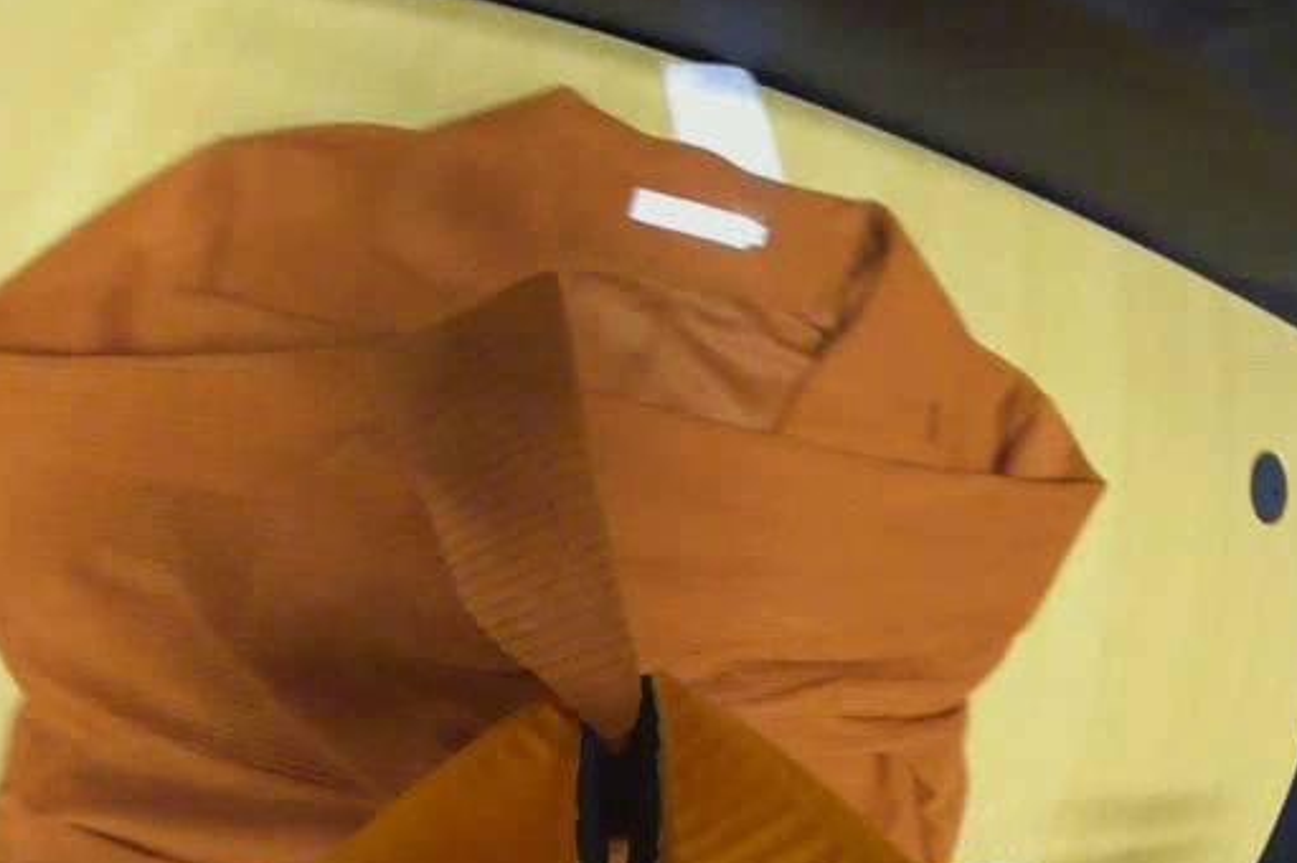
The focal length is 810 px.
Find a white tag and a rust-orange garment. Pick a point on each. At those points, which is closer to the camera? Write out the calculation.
White tag: pixel (656, 209), depth ≈ 32.9 cm
Rust-orange garment: pixel (488, 437), depth ≈ 14.5 cm
Compare the depths: 14.5 < 32.9
Closer: rust-orange garment
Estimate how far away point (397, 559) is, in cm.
26.5
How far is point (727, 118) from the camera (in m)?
0.36
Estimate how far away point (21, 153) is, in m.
0.28
